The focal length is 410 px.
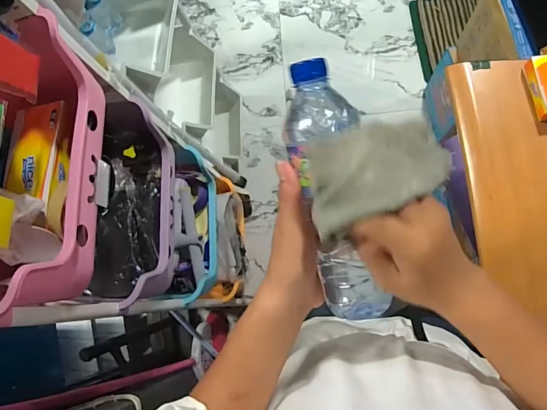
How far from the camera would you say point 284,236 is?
33.7 cm

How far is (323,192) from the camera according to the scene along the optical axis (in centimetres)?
29.3

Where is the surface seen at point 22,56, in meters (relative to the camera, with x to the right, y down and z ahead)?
(-0.302, -0.161, 0.395)

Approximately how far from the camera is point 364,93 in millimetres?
1520

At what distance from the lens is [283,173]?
13.02 inches

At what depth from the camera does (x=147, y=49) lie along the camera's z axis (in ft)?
2.965

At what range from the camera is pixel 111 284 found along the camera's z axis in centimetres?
70.6

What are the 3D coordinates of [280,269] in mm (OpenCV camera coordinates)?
(5, 53, 342)

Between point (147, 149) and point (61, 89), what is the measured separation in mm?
284

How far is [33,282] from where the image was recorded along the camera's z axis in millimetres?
394

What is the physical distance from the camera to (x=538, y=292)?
59.9 cm

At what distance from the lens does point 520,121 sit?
65.6cm

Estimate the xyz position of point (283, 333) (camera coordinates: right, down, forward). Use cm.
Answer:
(0.6, 11.4, 35.5)
